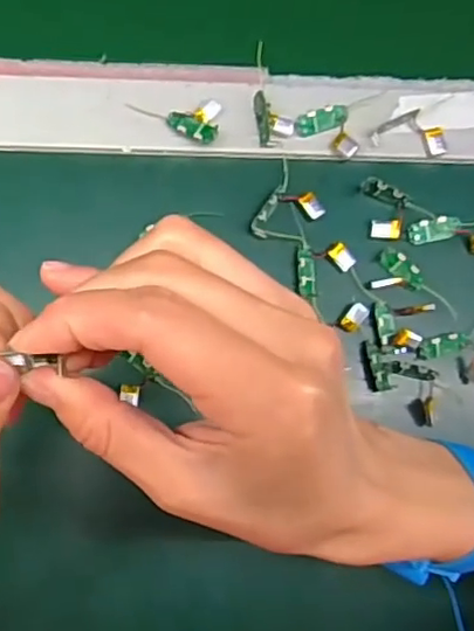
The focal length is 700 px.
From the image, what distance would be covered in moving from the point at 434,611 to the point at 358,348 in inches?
5.54

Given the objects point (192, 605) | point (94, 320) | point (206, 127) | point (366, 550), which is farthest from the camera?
point (206, 127)

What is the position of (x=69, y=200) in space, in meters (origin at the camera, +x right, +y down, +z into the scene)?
(-0.091, -0.061, 0.382)

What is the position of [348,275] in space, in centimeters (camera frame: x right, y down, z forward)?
(5.9, -2.0, 40.0)

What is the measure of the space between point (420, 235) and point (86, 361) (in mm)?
252

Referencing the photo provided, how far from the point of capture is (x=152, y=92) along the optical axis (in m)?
0.400

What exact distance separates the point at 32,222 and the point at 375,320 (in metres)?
0.194

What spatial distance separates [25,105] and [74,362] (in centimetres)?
23.0

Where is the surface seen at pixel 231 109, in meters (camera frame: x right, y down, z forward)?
(-0.005, -0.110, 0.403)

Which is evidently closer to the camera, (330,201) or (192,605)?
(192,605)

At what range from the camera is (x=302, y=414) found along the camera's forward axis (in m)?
0.181

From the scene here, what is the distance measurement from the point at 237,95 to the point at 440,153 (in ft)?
0.382

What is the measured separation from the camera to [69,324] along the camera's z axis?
0.605ft

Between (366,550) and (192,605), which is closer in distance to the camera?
(366,550)

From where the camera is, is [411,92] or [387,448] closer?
[387,448]

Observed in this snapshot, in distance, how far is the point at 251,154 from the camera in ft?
1.310

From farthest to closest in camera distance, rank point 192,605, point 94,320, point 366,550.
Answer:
1. point 192,605
2. point 366,550
3. point 94,320

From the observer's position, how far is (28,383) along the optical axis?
0.195 meters

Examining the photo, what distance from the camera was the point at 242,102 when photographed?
40.4 centimetres

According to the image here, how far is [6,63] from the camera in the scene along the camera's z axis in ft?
1.271

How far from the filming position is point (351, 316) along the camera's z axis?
0.392 meters

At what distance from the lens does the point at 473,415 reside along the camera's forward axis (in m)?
0.403

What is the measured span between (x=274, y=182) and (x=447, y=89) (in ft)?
0.366
